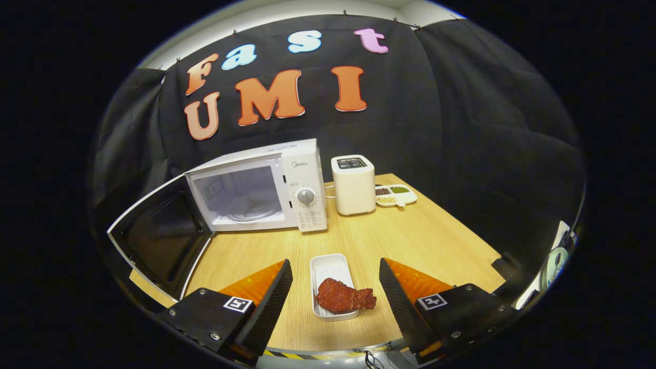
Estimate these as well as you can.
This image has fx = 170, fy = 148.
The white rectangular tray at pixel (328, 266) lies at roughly 30.1 cm from the camera.
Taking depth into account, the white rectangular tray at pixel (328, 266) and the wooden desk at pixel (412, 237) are 22.3 cm apart.
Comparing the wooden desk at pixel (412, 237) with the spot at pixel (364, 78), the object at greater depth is the spot at pixel (364, 78).
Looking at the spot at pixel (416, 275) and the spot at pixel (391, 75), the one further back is the spot at pixel (391, 75).
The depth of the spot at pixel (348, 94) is 73.8 cm.
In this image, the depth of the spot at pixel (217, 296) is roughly 6.0 cm.
